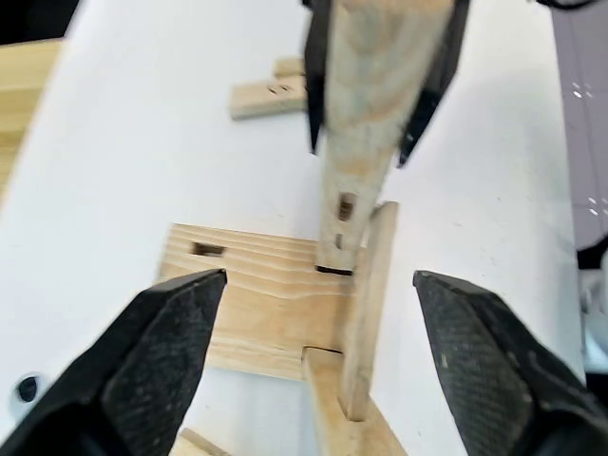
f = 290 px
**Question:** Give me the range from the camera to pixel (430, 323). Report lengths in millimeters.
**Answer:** About 90 mm from the camera.

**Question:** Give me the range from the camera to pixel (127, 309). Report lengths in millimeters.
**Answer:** About 66 mm from the camera.

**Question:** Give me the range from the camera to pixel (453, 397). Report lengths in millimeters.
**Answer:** About 74 mm from the camera.

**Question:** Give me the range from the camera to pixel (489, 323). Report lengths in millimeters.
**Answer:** About 62 mm from the camera.

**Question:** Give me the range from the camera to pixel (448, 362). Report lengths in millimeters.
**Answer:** About 77 mm from the camera.

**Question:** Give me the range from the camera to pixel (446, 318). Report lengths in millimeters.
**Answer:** About 79 mm from the camera.

